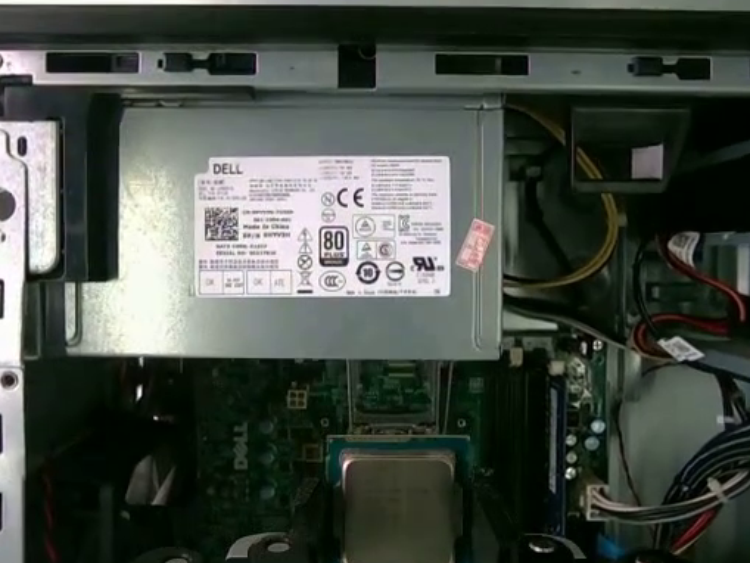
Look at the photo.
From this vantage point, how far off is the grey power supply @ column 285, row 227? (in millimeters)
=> 177 mm
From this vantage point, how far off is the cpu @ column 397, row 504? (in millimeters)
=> 151 mm
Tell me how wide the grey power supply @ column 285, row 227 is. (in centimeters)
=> 7.8 cm
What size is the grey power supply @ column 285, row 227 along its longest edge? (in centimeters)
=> 11.6 cm
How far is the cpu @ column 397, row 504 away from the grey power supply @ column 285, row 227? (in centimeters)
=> 8.5 cm
